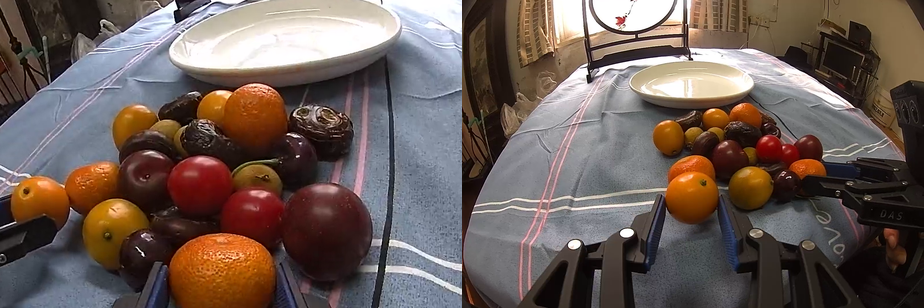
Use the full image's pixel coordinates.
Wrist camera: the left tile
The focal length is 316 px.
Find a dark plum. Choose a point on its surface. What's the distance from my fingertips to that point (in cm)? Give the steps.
Where the fingertips would meet: at (225, 278), depth: about 12.9 cm
Dark plum: at (326, 232), depth: about 11.4 cm
Ahead = object depth - fingertip depth = 11.4 - 12.9 = -1.5 cm
Right of the fingertips: about 3.8 cm
Down from the fingertips: about -2.1 cm
Straight-line distance = sqrt(ahead^2 + right^2 + down^2) = sqrt((-1.5)^2 + 3.8^2 + (-2.1)^2) = 4.6 cm
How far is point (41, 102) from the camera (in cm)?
42.9
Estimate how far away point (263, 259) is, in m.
0.118
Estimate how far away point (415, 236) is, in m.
0.129
